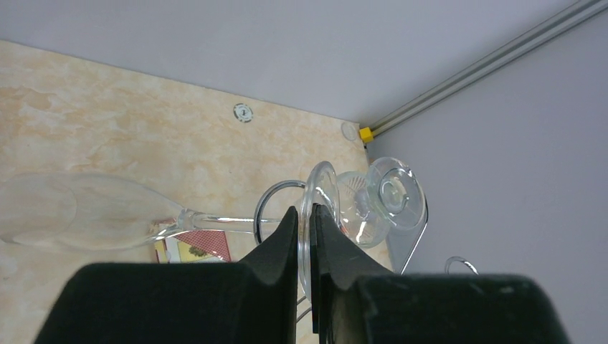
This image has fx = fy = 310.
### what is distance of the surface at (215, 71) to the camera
53.9 centimetres

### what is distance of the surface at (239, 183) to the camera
54.5 centimetres

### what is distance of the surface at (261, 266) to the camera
7.7 centimetres

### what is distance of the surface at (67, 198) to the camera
39.1 centimetres

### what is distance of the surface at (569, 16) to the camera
52.1 centimetres

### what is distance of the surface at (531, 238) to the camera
56.1 centimetres

